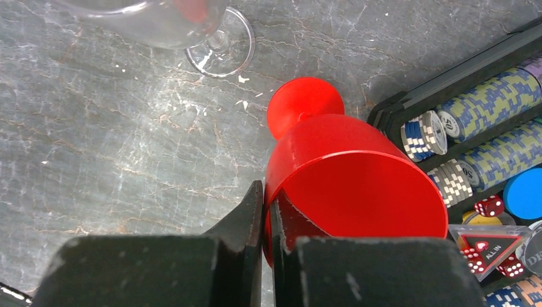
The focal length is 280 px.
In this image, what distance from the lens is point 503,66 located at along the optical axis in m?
0.23

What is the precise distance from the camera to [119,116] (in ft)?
0.92

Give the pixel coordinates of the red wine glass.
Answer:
[345, 173]

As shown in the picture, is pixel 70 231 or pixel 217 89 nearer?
pixel 217 89

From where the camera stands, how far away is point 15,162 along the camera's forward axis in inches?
11.36

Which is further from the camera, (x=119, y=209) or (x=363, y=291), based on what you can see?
(x=119, y=209)

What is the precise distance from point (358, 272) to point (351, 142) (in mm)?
86

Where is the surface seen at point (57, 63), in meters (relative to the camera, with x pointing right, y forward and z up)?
(-0.208, 0.269, 0.089)

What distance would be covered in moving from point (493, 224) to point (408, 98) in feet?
0.50

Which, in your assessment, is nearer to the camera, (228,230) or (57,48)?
(228,230)

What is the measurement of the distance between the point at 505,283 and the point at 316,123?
11.67 inches

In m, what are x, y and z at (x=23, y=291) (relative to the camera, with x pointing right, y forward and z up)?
(-0.289, 0.322, -0.161)

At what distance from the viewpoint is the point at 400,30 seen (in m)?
0.27

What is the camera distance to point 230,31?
26.7 centimetres

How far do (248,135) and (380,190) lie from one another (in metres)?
0.17

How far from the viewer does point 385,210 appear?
14.0 cm

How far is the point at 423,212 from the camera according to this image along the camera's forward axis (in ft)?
0.41

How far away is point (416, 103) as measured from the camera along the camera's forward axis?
23.8 centimetres
